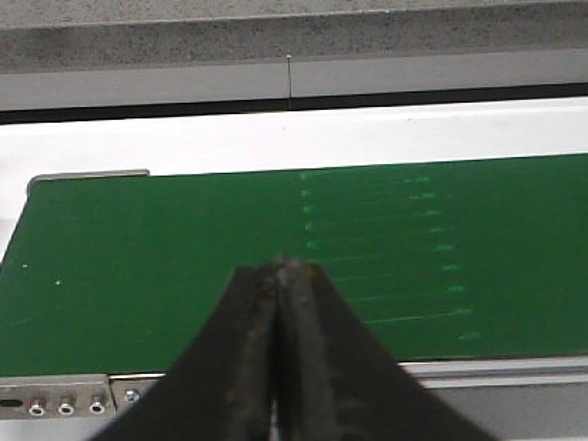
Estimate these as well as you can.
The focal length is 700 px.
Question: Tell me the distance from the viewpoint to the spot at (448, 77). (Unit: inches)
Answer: Approximately 24.0 in.

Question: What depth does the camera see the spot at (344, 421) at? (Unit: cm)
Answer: Approximately 7.3 cm.

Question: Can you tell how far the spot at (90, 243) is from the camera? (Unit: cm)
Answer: Approximately 40.8 cm.

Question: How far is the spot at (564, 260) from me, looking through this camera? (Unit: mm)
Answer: Approximately 386 mm.

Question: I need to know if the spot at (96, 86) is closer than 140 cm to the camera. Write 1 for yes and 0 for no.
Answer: 1

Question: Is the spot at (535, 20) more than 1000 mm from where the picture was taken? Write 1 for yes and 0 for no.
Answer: 0

